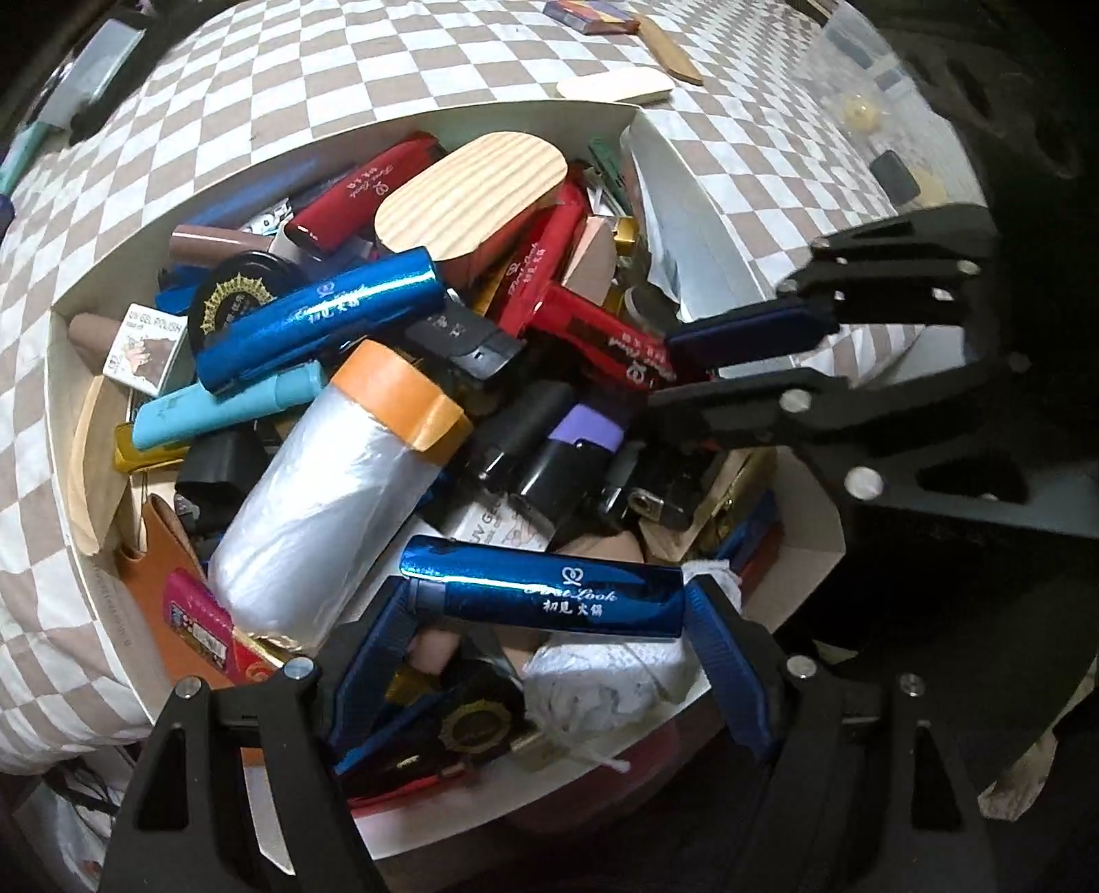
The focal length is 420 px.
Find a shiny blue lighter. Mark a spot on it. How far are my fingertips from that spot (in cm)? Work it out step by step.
Where the fingertips would meet: pixel (544, 580), depth ≈ 13.1 cm
Shiny blue lighter: pixel (550, 588), depth ≈ 10.9 cm
Forward = object depth − fingertip depth = 10.9 − 13.1 = -2.2 cm
Right of the fingertips ≈ 0.2 cm
Down from the fingertips ≈ -0.3 cm
Total distance = √(forward² + right² + down²) = √((-2.2)² + 0.2² + (-0.3)²) = 2.2 cm
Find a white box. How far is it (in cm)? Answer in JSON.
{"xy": [474, 117], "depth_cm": 14.1}
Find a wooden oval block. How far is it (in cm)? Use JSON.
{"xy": [474, 196], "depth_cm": 13.1}
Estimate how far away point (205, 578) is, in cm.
11.2
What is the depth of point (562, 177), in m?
0.142
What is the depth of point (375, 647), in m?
0.083
